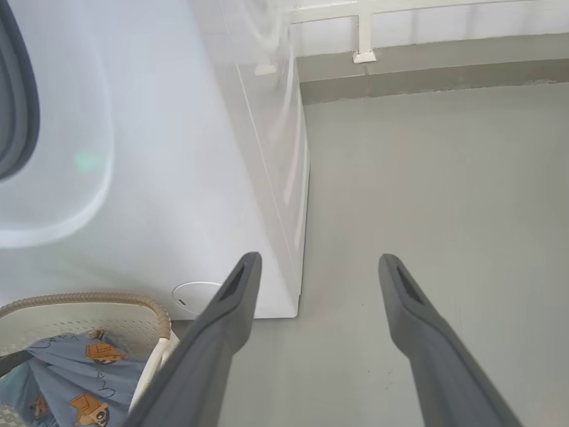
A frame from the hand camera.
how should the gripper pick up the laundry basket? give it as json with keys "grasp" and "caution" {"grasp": "close the fingers over the rim and lift slowly", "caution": "keep it level so the cloth inside doesn't fall out"}
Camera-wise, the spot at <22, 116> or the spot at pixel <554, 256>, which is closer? The spot at <22, 116>.
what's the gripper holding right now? nothing, it's open and empty
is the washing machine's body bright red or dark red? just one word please white
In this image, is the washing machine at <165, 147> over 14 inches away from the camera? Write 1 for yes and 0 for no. 0
